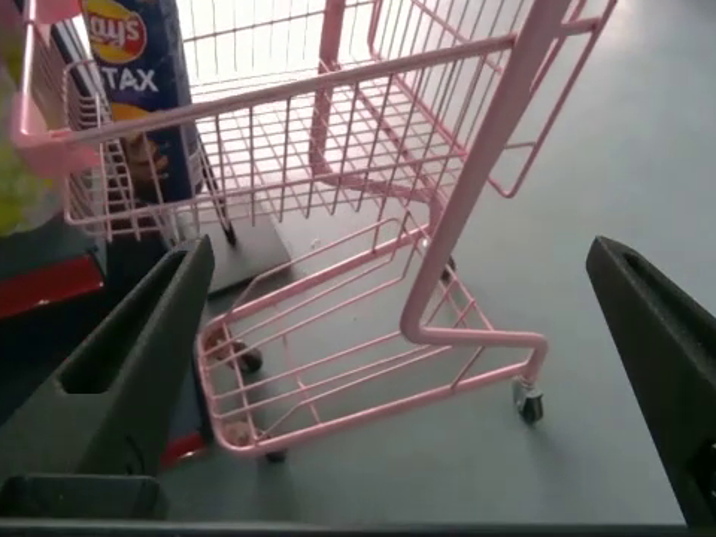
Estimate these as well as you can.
the spot at pixel [191, 479] depth estimate = 90.5 centimeters
direct distance the spot at pixel [284, 442]–the spot at pixel [240, 346] = 24.5 centimeters
distance the spot at pixel [342, 351] to the spot at pixel [296, 309] = 14.3 centimeters
the spot at pixel [506, 227] depth (from camera) = 131.9 centimeters
Euclidean distance the spot at pixel [506, 227] to the spot at pixel [191, 479] = 96.1 centimeters
